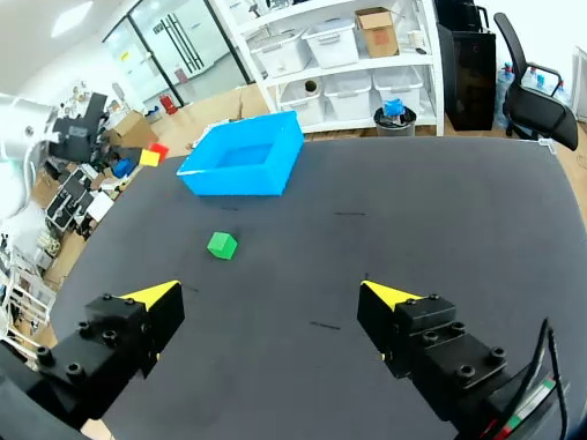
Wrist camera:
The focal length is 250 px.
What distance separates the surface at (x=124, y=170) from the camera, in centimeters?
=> 268.3cm
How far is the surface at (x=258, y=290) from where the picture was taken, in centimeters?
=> 31.7cm
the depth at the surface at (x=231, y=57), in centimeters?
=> 291.0cm
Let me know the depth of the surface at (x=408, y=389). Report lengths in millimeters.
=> 180mm
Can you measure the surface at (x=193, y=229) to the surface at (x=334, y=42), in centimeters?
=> 117.5cm
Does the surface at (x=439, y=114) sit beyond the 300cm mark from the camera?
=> No
